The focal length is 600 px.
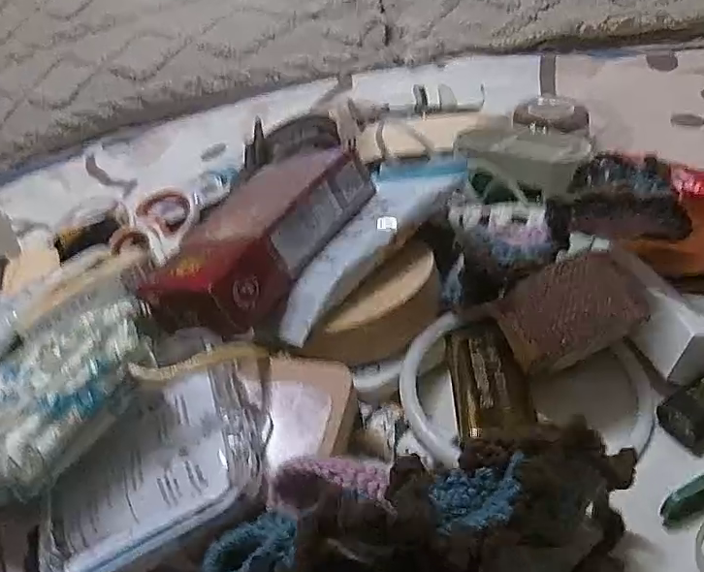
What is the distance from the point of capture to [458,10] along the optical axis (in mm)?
660

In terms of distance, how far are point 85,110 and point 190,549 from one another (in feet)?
2.48

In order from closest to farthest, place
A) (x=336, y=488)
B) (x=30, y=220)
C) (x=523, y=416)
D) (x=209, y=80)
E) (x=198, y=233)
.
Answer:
(x=336, y=488), (x=523, y=416), (x=198, y=233), (x=30, y=220), (x=209, y=80)

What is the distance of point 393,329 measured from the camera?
0.650ft

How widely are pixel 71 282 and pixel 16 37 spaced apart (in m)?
0.77

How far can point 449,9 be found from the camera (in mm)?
664

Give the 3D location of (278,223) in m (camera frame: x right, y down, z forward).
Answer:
(-0.025, -0.022, 0.208)

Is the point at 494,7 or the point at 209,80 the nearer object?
the point at 494,7

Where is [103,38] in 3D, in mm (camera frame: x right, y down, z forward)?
(-339, -363, 740)

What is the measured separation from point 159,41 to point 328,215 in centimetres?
63.5

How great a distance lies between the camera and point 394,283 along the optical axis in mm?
207

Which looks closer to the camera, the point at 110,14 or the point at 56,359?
the point at 56,359

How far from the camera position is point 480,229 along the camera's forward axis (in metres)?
0.20

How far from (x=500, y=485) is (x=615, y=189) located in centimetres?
11.1

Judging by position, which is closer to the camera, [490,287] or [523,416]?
[523,416]

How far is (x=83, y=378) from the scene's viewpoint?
0.16m

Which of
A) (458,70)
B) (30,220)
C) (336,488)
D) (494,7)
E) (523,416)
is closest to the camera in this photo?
(336,488)

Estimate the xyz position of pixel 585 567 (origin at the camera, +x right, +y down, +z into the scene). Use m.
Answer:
(0.054, 0.062, 0.117)

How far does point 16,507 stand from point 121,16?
0.76m

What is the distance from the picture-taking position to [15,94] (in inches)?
30.12

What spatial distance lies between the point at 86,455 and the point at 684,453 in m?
0.18

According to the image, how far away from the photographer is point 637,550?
127 mm

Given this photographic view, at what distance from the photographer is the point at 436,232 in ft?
0.76
